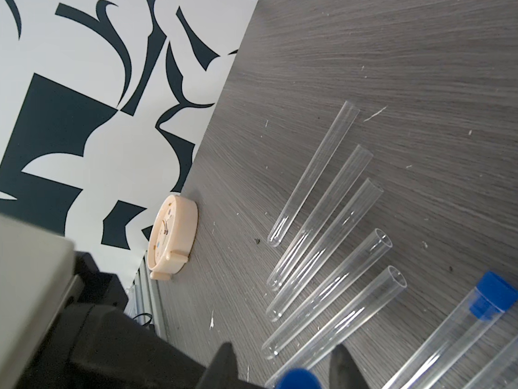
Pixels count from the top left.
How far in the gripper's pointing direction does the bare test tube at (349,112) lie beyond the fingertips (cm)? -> 23 cm
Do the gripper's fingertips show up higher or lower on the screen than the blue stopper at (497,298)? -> Lower
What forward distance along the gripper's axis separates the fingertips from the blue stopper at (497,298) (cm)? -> 5 cm
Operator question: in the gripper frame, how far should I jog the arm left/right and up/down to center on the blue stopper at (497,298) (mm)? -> Right by 99 mm, down by 25 mm
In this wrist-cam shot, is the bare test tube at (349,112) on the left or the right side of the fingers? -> Right
